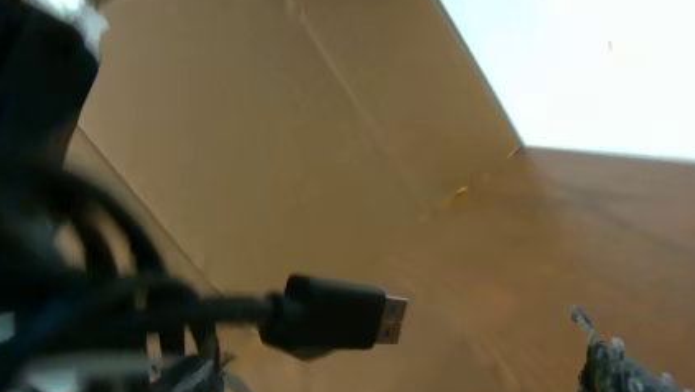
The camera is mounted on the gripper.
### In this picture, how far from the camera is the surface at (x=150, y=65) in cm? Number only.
86.1

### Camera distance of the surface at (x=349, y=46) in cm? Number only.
91.3

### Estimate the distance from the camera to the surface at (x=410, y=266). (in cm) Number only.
85.1

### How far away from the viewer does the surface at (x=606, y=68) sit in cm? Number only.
65.7

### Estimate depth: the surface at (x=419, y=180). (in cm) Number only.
96.9

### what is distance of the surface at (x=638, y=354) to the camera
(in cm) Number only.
42.5

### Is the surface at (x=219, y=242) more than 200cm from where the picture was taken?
No

